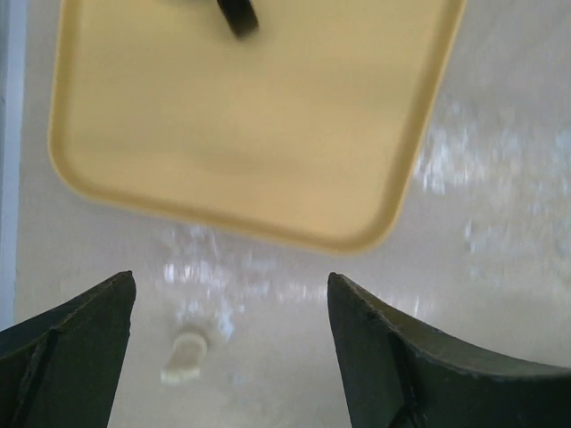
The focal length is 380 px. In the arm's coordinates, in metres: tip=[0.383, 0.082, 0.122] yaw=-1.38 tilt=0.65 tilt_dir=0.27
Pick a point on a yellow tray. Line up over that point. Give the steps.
Yellow tray: pixel (249, 134)
Going straight down, the gripper lands at: (247, 224)
Gap right in the image ≈ 0.001 m
Gap up in the image ≈ 0.057 m
Image right, in the arm's axes = (cos(yaw), sin(yaw)) = (cos(-1.38), sin(-1.38)) = (0.190, -0.982)
Image up, in the arm's axes = (-sin(yaw), cos(yaw)) = (0.982, 0.190)
Move = gap right × image right + gap up × image up = 0.001 × (0.190, -0.982) + 0.057 × (0.982, 0.190) = (0.056, 0.010) m
Goal = tip + move = (0.383, 0.082) + (0.056, 0.010) = (0.439, 0.092) m
Distance to move = √(0.056² + 0.010²) = 0.057 m
Lined up to begin with (within 0.02 m)? 0.057 ≥ 0.02, so no
